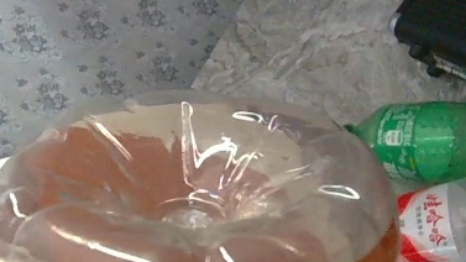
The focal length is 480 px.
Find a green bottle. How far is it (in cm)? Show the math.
Position in the image: (459, 140)
Opposite edges: (448, 180), (449, 102)
Span in pixels = sqrt((449 - 448)^2 + (180 - 102)^2) = 78 px
True span ≈ 5.6 cm
Depth = focal length * true span / span in pixels = 480 * 5.6 / 78 = 34.5 cm
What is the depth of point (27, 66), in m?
0.65
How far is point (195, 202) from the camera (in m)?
0.08
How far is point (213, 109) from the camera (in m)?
0.09
